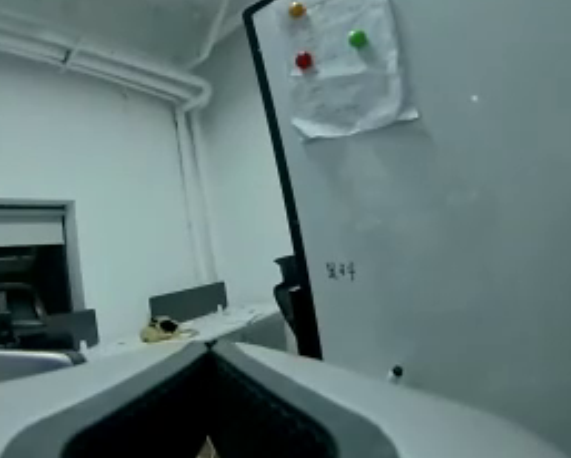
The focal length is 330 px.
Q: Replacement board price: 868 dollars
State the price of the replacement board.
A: The replacement board costs 868 dollars.
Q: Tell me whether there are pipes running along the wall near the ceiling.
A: Yes, there are.
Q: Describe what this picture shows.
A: A tilted view of an office-like room with a large whiteboard holding pinned paper on the right, white pipes and a desk on the left, and dark gripper jaws at the bottom.
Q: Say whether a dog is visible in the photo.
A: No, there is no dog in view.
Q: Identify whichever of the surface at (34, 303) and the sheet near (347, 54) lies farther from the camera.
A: surface at (34, 303)
